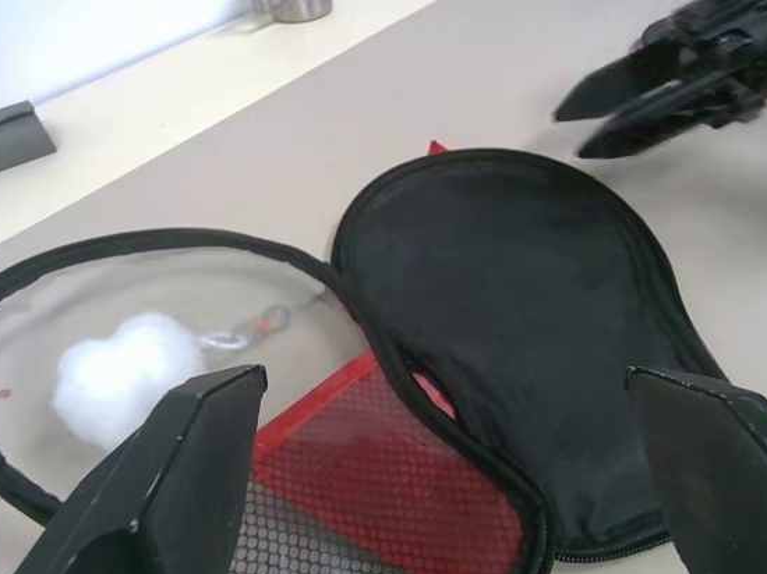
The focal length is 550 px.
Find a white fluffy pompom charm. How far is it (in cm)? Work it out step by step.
Pixel: (113, 382)
Endpoints: (64, 421), (179, 324)
Apparent size = √((179 - 64)² + (421 - 324)²) = 150 px
Actual size ≈ 6.2 cm
Depth = focal length · actual size / apparent size = 550 · 6.2 / 150 = 22.7 cm
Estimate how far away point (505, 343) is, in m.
0.264
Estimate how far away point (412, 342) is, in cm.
26.4
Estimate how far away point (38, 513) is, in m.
0.186
